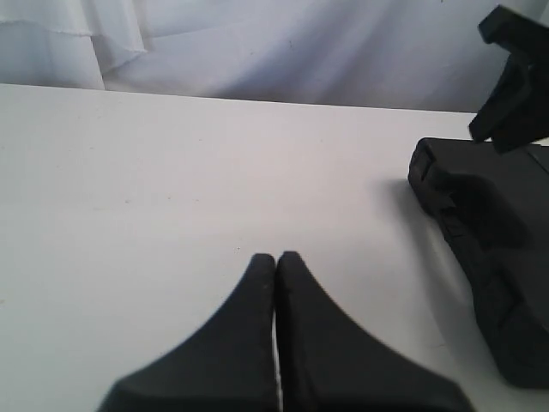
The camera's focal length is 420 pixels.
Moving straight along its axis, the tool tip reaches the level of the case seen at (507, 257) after 0.172 metres.
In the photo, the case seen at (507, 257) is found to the right of the gripper.
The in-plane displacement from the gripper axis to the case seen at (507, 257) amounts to 0.169 metres to the right and 0.085 metres down.
